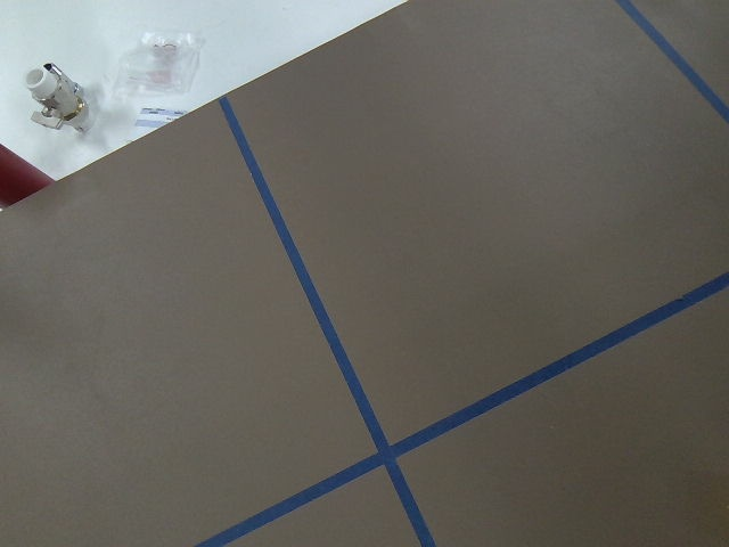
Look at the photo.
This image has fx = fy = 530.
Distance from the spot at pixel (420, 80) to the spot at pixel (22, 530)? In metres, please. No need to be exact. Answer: Roughly 0.55 m in a straight line.
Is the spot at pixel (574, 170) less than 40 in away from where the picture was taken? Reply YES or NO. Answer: YES
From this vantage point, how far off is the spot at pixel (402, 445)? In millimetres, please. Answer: Maybe 429 mm.
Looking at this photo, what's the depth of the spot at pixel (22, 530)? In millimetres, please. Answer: Looks like 455 mm.
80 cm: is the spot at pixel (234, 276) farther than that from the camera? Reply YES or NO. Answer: NO
